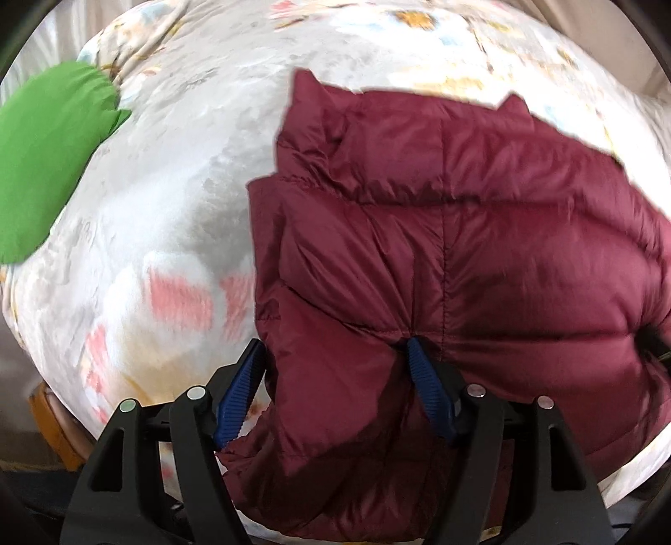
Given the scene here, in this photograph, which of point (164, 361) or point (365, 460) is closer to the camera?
point (365, 460)

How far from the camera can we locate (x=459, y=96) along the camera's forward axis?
0.197m

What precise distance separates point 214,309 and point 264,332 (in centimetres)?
5.3

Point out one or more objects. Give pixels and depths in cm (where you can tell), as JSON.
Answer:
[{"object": "floral bedspread", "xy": [188, 176], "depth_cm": 18.6}, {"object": "maroon quilted puffer jacket", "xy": [440, 252], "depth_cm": 12.4}, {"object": "green cushion", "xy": [45, 168]}]

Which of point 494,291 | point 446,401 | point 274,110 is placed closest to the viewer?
point 446,401

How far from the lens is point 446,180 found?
12.4 cm

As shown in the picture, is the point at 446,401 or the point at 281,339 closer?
the point at 446,401

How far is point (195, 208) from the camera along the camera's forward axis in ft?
0.573

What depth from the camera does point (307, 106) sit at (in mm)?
138

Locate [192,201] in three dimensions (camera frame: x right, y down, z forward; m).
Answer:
(-0.112, -0.056, 0.177)

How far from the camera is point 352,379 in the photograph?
0.353 ft

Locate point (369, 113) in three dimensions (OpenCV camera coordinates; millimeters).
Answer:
(22, -99, 138)

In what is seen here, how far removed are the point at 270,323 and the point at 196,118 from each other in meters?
0.239

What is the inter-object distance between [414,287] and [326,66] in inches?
10.20

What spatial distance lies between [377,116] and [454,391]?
150 millimetres

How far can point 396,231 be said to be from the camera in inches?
4.90

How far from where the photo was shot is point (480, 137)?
13.0 cm

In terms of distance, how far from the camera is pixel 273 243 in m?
0.136
